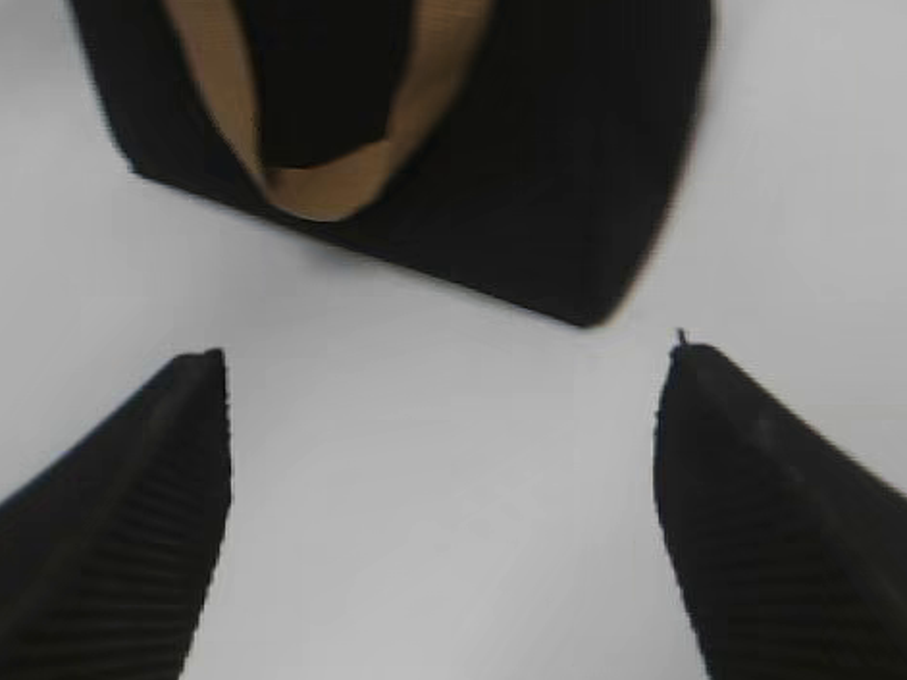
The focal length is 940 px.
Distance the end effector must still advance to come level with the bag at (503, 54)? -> Approximately 20.2cm.
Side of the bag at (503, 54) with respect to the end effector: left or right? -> My answer: right.
